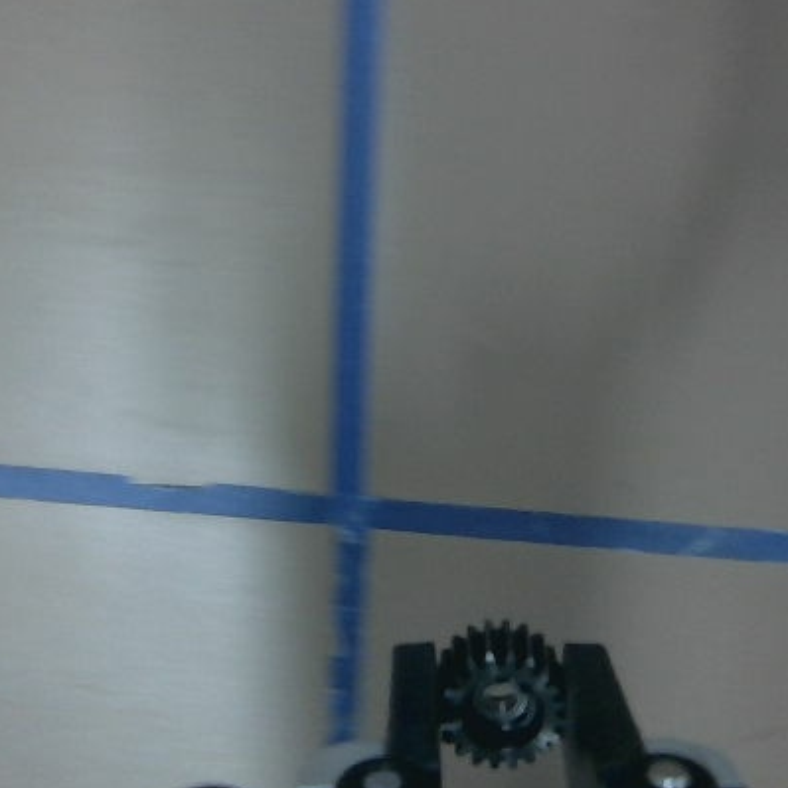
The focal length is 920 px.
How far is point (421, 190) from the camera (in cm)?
25.3
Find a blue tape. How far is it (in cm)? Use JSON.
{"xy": [354, 536], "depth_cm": 28.6}
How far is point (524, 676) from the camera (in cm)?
15.7
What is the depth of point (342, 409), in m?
0.27
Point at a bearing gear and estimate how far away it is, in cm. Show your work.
Position in the image: (498, 670)
Endpoints: (499, 624), (503, 762)
Apparent size = sqrt((503 - 499)^2 + (762 - 624)^2) = 138 px
Physical size: about 2.3 cm
Distance from the camera = focal length * physical size / apparent size = 920 * 2.3 / 138 = 15.3 cm
